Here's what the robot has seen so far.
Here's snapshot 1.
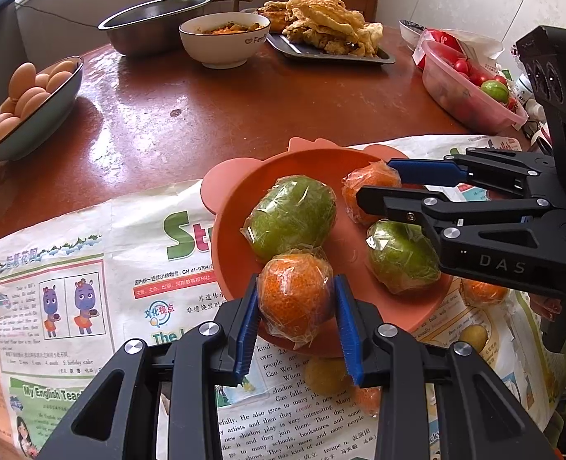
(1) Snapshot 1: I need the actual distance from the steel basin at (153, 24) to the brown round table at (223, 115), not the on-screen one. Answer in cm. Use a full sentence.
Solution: Going straight from the steel basin at (153, 24) to the brown round table at (223, 115) covers 20.0 cm.
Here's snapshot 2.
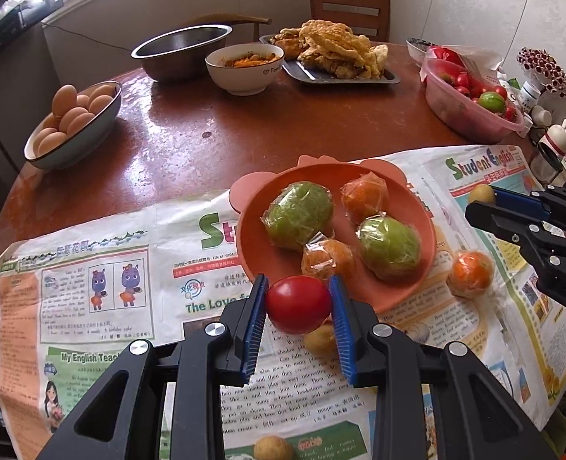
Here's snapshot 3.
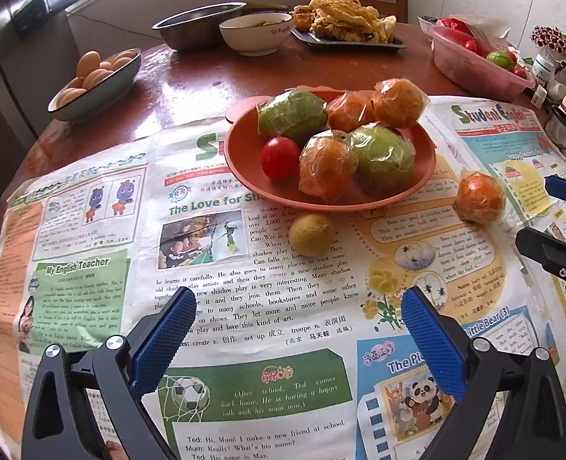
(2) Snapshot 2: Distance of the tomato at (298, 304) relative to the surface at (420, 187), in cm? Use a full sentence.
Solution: The vector from the surface at (420, 187) to the tomato at (298, 304) has a length of 21.1 cm.
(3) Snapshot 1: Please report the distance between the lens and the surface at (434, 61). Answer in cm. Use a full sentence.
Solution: The image puts the surface at (434, 61) at a depth of 24.4 cm.
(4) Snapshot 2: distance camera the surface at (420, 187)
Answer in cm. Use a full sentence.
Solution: The distance between the lens and the surface at (420, 187) is 24.1 cm.
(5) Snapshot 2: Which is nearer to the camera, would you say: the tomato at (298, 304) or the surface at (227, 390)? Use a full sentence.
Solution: Between the surface at (227, 390) and the tomato at (298, 304), the nearer to the camera turns out to be the tomato at (298, 304).
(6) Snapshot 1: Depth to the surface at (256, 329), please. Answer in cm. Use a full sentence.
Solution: As far as I can tell, the surface at (256, 329) is 10.0 cm from the camera.
